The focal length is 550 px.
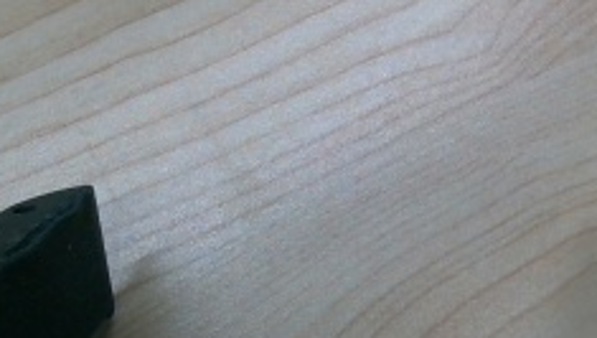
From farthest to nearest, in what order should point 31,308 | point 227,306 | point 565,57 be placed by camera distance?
point 565,57 > point 227,306 > point 31,308

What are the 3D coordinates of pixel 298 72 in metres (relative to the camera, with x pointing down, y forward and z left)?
(-0.020, 0.116, 0.000)

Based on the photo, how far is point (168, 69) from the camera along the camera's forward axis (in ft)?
0.387

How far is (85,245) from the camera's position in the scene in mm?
79

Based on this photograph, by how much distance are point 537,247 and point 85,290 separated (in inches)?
2.95

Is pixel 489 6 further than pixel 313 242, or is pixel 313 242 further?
pixel 489 6

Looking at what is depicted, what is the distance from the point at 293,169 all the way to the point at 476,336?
0.045 m

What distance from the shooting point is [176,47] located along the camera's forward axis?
12.1 centimetres

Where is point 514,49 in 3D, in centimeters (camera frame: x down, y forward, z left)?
(-2.5, 11.6, -4.6)

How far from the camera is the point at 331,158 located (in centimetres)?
10.6

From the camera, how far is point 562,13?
12.0cm

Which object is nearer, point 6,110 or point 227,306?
point 227,306

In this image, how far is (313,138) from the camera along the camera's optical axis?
0.109 metres

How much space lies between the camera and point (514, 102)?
11.0 cm

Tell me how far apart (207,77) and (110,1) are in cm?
3.1

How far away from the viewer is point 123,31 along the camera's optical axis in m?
0.123

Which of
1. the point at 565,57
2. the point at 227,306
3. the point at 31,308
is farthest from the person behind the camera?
the point at 565,57

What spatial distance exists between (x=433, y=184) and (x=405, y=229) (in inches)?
0.43

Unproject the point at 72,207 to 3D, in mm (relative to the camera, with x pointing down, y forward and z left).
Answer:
(5, 77, 30)

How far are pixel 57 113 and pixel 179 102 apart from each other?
0.95 inches

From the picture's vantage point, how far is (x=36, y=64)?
120mm

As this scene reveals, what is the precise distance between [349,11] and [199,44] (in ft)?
0.108
